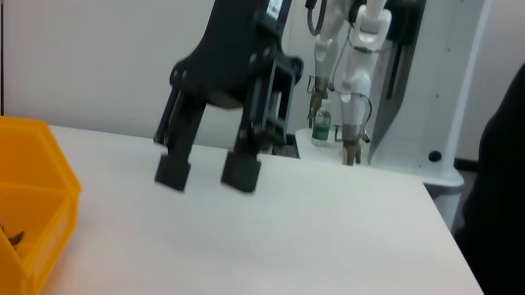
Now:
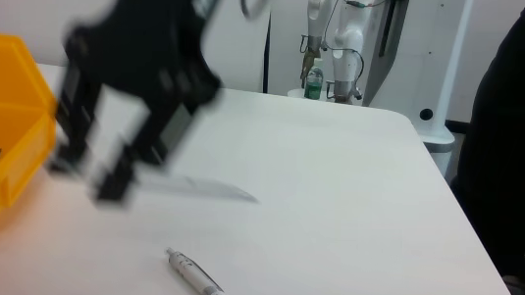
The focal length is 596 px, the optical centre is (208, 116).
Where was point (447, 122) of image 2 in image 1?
[456, 162]
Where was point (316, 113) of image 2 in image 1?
[330, 178]
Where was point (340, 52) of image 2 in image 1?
[347, 96]
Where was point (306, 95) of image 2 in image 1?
[314, 136]
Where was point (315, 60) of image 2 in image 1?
[322, 101]
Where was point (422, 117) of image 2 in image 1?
[431, 159]
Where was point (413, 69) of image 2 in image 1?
[421, 112]
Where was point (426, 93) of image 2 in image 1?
[434, 135]
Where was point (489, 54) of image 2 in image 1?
[496, 94]
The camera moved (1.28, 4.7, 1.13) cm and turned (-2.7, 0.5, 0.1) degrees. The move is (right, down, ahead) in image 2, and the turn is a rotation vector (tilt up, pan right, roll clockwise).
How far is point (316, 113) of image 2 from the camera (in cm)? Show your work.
In image 1: (330, 178)
Lens distortion: small
With the camera's turn undone = (330, 178) rotated by (2.7, -0.5, -0.1) degrees = (324, 149)
Shift in y = 149 − 113 = 36 px
Pixels from centre = 149 − 116 = 33 px
Depth = (focal length × move down − pixels from centre × move ahead) / shift = (596 × 4.7 − 33 × 1.13) / 36 = (2801.2 − 37.29) / 36 = 2763.91 / 36 = 76.8 cm
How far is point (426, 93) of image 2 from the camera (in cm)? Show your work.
In image 1: (434, 135)
Lens distortion: small
With the camera's turn undone = (434, 135) rotated by (2.7, -0.5, -0.1) degrees = (428, 107)
Shift in y = 107 − 93 = 14 px
Pixels from centre = 107 − 116 = -9 px
Depth = (focal length × move down − pixels from centre × move ahead) / shift = (596 × 4.7 − (-9) × 1.13) / 14 = (2801.2 − (-10.17)) / 14 = 2811.37 / 14 = 200.8 cm
